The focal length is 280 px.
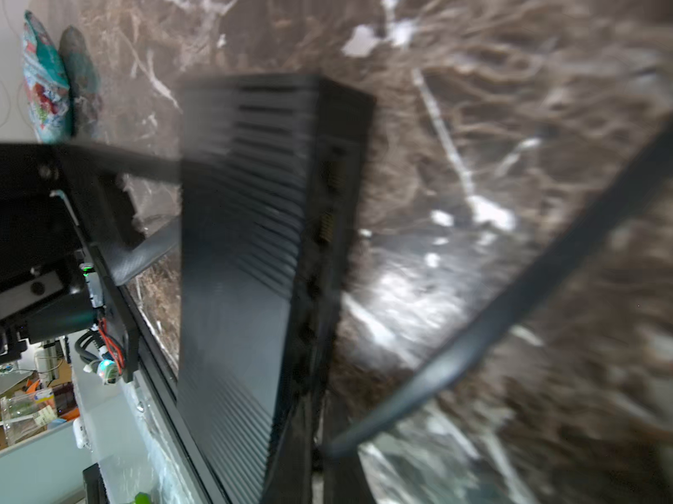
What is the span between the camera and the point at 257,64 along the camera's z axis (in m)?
0.107

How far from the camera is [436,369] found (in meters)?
0.079

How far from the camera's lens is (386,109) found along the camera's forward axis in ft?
0.255

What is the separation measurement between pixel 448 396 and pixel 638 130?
2.58 inches

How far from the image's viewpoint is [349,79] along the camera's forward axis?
84mm

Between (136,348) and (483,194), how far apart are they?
30.3 cm

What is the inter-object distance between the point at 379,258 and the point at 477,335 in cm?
3.1

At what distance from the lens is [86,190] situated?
12.5 centimetres

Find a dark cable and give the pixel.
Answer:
[528,284]

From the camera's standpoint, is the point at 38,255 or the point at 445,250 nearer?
the point at 445,250

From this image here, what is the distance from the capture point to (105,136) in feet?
0.788

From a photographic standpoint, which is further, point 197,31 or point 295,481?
point 197,31

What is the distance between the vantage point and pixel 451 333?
0.075m

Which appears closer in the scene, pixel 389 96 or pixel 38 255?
pixel 389 96

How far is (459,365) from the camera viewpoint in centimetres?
7.5

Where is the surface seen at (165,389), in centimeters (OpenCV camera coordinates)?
(-13.9, 10.4, 22.1)

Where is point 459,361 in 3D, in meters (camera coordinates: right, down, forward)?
(0.031, 0.026, 0.075)

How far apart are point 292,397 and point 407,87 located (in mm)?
89
